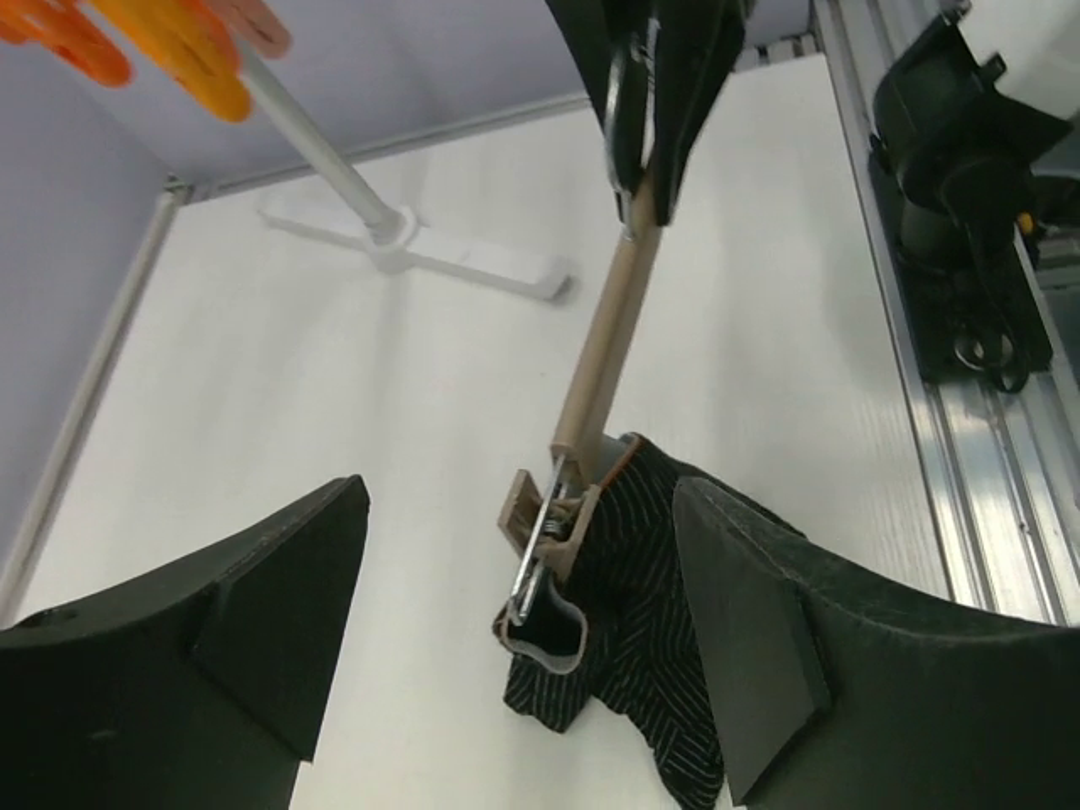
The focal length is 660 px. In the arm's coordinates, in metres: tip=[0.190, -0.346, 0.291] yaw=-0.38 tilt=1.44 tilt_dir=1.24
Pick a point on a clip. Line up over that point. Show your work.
Clip: at (549, 557)
Going straight down, the gripper lands at: (697, 679)
Gap right in the picture ≈ -0.017 m
Gap up in the picture ≈ 0.007 m
Picture right, in the arm's axes = (cos(yaw), sin(yaw)) = (cos(-0.38), sin(-0.38)) = (0.929, -0.371)
Picture up, in the arm's axes = (-sin(yaw), cos(yaw)) = (0.371, 0.929)
Move = gap right × picture right + gap up × picture up = -0.017 × (0.929, -0.371) + 0.007 × (0.371, 0.929) = (-0.013, 0.013) m
Target = tip + move = (0.190, -0.346) + (-0.013, 0.013) = (0.177, -0.333) m
Length of the move = √((-0.013)² + 0.013²) = 0.018 m
Lined up before moving (within 0.02 m)? 0.018 < 0.02, so yes
